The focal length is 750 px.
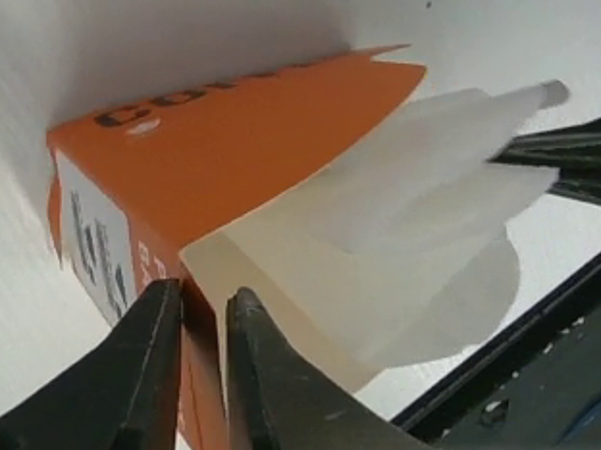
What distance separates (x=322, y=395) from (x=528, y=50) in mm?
284

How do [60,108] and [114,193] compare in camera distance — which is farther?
[60,108]

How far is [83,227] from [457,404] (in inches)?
10.03

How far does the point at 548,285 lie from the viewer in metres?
0.404

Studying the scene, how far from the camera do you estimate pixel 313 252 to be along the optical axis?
7.32 inches

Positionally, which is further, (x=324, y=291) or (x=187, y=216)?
(x=324, y=291)

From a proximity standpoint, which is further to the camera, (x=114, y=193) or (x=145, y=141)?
(x=145, y=141)

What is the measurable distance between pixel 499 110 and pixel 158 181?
107 mm

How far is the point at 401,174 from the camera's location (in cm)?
20.8

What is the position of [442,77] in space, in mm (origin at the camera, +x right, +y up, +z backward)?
(58, 62, -324)

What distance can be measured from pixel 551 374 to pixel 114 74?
0.292 m

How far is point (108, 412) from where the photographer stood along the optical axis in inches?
3.27

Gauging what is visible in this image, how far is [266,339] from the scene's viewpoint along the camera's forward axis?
0.113 metres

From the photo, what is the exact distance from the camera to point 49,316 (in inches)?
10.70

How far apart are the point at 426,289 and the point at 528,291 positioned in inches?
8.81

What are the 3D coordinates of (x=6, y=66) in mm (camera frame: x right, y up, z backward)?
(-96, 52, -235)

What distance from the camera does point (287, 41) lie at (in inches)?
11.12

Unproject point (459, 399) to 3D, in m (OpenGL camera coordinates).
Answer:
(0.080, -0.089, -0.402)

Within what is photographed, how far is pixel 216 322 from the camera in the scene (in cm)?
13.5

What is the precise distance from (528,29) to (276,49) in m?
0.122

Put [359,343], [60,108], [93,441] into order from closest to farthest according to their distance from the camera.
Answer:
[93,441], [359,343], [60,108]

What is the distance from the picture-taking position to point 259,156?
175 mm

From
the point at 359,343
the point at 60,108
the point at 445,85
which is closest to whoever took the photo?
the point at 359,343
